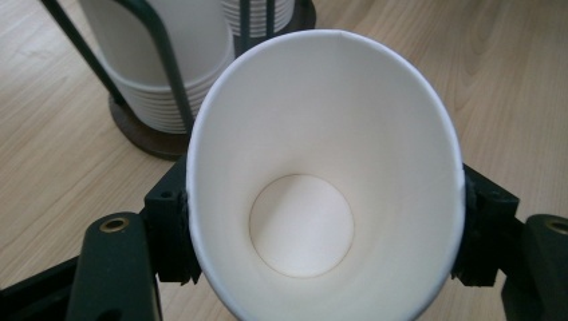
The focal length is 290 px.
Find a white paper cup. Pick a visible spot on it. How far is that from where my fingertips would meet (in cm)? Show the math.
Where the fingertips would meet: pixel (310, 177), depth ≈ 11.2 cm
White paper cup: pixel (324, 130), depth ≈ 10.9 cm
Forward = object depth − fingertip depth = 10.9 − 11.2 = -0.3 cm
Right of the fingertips ≈ 0.5 cm
Down from the fingertips ≈ -1.8 cm
Total distance = √(forward² + right² + down²) = √((-0.3)² + 0.5² + (-1.8)²) = 1.9 cm
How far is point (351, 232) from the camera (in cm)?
12.7
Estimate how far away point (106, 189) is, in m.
0.19
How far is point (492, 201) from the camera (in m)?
0.07
